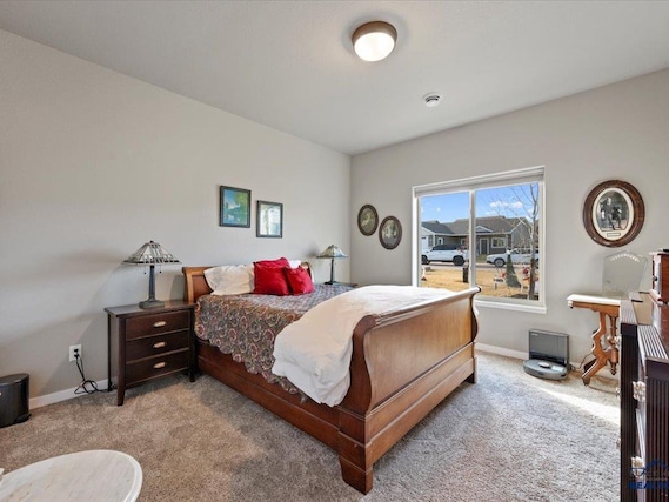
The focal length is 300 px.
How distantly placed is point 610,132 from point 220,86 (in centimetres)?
380

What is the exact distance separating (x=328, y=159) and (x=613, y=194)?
3.47 metres

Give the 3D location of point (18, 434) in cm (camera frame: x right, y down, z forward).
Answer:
(-209, 121, 194)

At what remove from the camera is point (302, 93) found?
10.0 feet

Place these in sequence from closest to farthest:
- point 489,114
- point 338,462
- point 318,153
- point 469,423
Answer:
1. point 338,462
2. point 469,423
3. point 489,114
4. point 318,153

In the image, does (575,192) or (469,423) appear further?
(575,192)

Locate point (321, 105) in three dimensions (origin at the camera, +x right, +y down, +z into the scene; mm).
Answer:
(-148, -1620, 3302)

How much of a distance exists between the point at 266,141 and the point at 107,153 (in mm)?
1781

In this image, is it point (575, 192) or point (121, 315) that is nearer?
point (121, 315)

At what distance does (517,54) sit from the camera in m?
2.40

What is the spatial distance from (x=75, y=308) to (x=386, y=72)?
11.1ft

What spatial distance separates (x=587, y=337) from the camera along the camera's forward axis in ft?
9.86

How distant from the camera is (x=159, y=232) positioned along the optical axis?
2958 millimetres

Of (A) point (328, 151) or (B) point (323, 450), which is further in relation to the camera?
(A) point (328, 151)

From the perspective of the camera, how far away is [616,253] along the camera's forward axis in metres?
2.85

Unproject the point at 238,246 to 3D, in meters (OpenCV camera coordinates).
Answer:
(-1.18, -0.06, 3.62)

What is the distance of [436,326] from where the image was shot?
222 cm

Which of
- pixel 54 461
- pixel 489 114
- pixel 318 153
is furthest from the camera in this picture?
pixel 318 153

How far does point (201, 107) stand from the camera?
10.7ft

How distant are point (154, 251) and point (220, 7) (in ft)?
6.42

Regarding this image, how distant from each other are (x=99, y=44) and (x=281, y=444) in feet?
10.7

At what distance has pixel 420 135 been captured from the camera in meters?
4.14

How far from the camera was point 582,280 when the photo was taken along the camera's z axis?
3.02 meters
